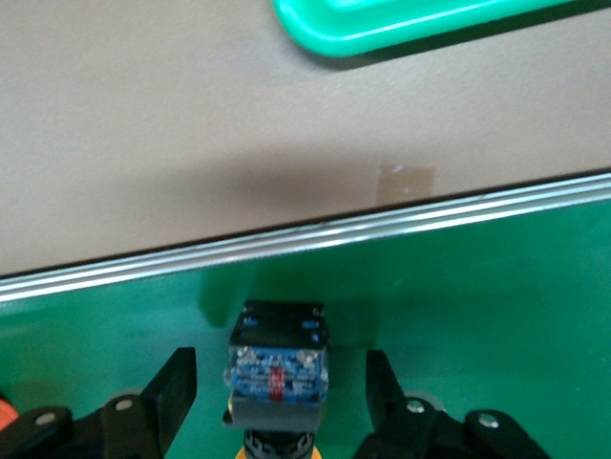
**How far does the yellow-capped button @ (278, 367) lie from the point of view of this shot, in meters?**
0.121 m

